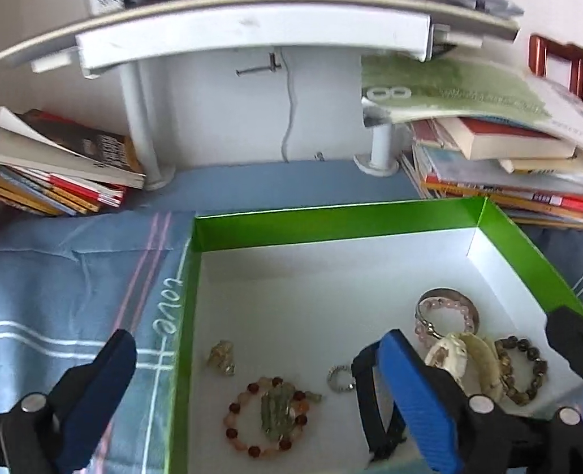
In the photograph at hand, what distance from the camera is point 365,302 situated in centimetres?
29.3

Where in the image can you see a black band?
(375, 412)

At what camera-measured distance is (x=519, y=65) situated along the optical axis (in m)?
0.483

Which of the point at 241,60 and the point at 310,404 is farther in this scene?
the point at 241,60

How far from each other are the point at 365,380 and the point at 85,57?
292 mm

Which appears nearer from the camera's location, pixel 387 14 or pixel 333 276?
pixel 387 14

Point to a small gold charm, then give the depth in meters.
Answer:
[221,358], 0.232 meters

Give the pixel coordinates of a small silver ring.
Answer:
(338, 379)

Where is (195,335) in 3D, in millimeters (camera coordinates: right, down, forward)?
(-64, 67, 222)

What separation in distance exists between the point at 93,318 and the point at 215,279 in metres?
0.121

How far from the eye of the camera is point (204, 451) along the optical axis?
0.607ft

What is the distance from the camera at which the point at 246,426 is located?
7.94 inches

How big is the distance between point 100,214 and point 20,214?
150 mm

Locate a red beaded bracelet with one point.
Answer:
(266, 417)

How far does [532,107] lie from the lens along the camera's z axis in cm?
27.0

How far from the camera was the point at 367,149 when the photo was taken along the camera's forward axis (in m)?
0.568

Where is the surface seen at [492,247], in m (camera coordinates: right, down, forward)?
(0.196, 0.010, 0.298)

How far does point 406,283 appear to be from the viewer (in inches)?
12.20

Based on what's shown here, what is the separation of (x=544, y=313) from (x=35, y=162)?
54.7 centimetres

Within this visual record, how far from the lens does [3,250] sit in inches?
13.49

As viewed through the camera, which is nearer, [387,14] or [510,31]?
[387,14]

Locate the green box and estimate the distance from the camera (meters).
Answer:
(341, 220), 0.289 meters
